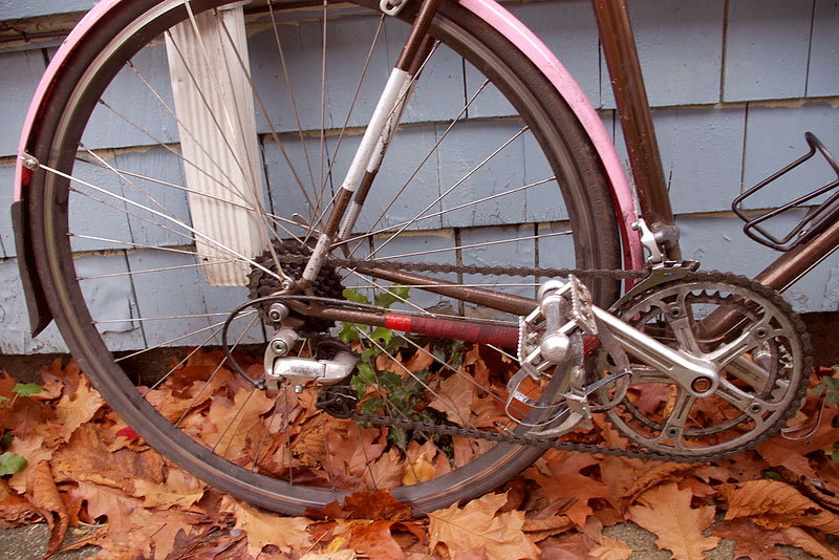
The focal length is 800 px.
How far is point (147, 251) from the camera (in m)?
1.145
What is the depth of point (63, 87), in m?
0.839
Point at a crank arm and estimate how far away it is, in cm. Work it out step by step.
Location: (663, 357)
Edges: (592, 309), (715, 388)
Span in the image = √((715 − 592)² + (388 − 309)²) = 146 px
Actual span ≈ 14.6 cm
Distance from the camera = focal length × actual span ÷ span in the image = 800 × 14.6 ÷ 146 = 80.0 cm
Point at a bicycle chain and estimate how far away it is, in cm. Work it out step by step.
Location: (582, 275)
Edges: (280, 258), (809, 367)
Span in the image = √((809 − 280)² + (367 − 258)²) = 540 px
Actual span ≈ 55.7 cm
Distance from the camera = focal length × actual span ÷ span in the image = 800 × 55.7 ÷ 540 = 82.5 cm
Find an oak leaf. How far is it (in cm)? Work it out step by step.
Location: (104, 461)
Edges: (56, 452), (163, 473)
Span in the image = √((163 − 56)² + (473 − 452)²) = 109 px
Actual span ≈ 14.5 cm
Distance from the camera = focal length × actual span ÷ span in the image = 800 × 14.5 ÷ 109 = 106.4 cm
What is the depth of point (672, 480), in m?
0.949
